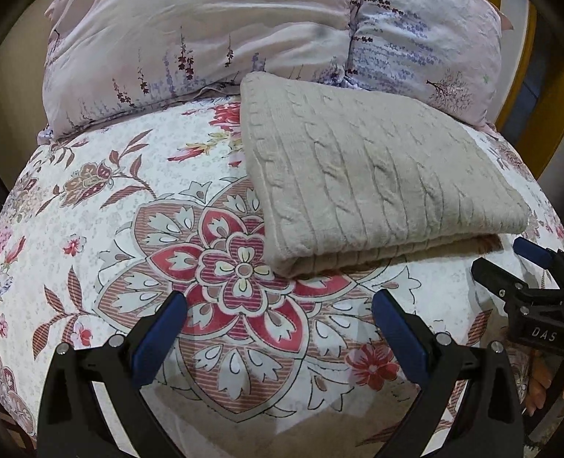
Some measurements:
Input: I'd like the distance from the camera to pixel (358, 267).
Output: approx. 128 millimetres
Input: Pixel (425, 254) or pixel (423, 215), which one's closer?
Output: pixel (423, 215)
Input: Roughly how much farther back than pixel (221, 344) is pixel (237, 211)?
Output: approx. 50 millimetres
Input: depth of pixel (210, 188)
Output: approx. 159 millimetres
Input: Would pixel (469, 246) be more than 70 millimetres from the camera in this shot? Reply YES or NO.
Output: YES
